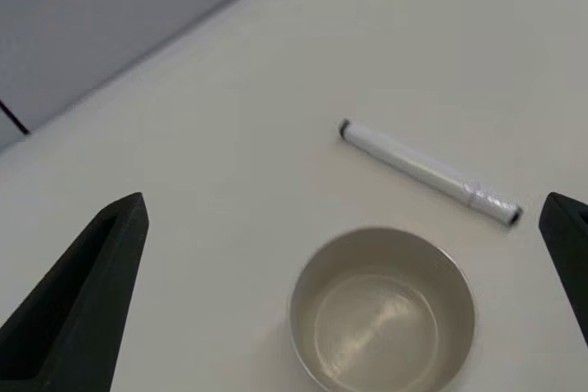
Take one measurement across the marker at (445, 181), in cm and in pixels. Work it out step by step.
Real size ≈ 15.5 cm
Edge pixels: (341, 126), (519, 220)
Apparent size = √((519 - 341)² + (220 - 126)²) = 201 px
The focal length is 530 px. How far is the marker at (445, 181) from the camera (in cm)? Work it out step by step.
Distance from the camera = focal length · real size / apparent size = 530 · 15.5 / 201 = 40.9 cm
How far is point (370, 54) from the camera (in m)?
0.469
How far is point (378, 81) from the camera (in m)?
0.456
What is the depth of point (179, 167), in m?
0.435
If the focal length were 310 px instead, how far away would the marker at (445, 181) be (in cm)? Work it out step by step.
Distance from the camera = focal length · real size / apparent size = 310 · 15.5 / 201 = 23.9 cm
